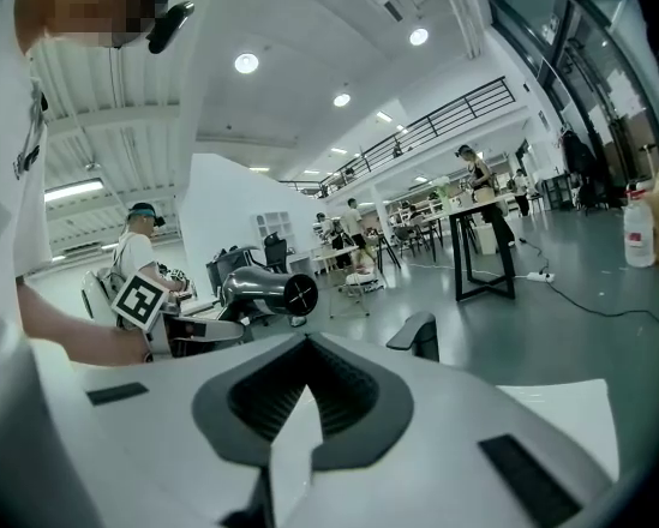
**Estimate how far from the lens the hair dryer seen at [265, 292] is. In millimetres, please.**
212 mm

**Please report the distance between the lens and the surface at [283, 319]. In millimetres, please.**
2196 mm

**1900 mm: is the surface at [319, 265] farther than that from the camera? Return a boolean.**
true

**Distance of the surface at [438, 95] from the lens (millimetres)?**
3834 mm

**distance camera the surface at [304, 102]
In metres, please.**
4.847 m

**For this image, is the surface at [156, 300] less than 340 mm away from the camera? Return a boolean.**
true

